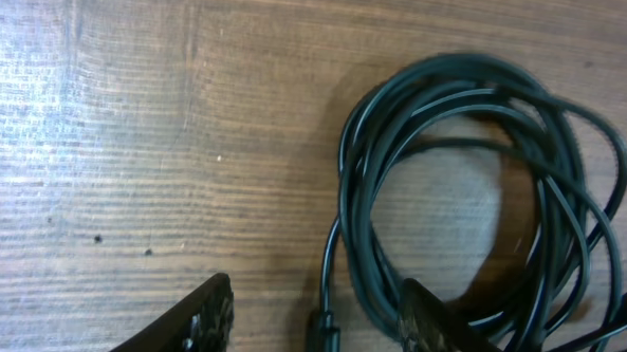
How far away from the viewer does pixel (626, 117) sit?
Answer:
158 mm
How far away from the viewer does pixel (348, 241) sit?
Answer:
116 mm
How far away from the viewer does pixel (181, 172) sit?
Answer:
121 mm
